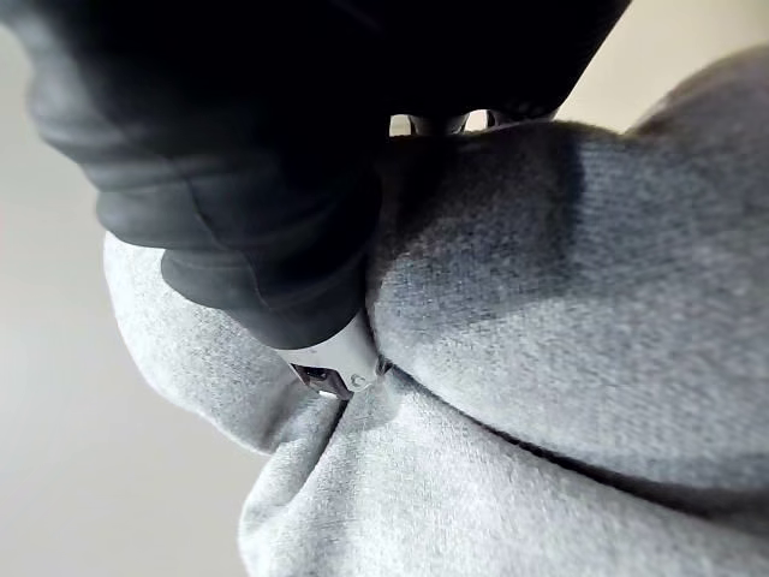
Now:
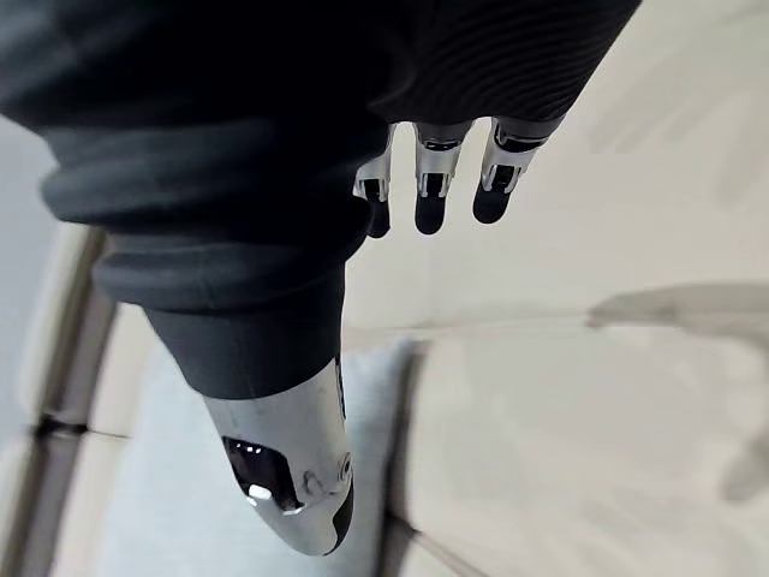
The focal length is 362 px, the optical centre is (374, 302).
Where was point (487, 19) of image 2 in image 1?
on the gripper
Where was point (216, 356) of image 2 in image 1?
on the gripper
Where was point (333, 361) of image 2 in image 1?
on the gripper
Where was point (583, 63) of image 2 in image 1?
on the gripper
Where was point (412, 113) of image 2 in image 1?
on the gripper
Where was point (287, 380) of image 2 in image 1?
on the gripper
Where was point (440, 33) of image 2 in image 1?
on the gripper
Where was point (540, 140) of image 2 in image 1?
on the gripper
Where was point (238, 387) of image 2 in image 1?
on the gripper
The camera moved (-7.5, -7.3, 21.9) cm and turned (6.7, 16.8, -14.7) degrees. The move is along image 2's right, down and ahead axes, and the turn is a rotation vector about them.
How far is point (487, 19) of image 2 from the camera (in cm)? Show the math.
In image 1: it moves with the camera, so can't triangulate
Depth by eye ≈ 5.6 cm
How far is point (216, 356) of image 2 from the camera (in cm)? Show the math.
In image 1: it moves with the camera, so can't triangulate
Depth by eye ≈ 6.2 cm
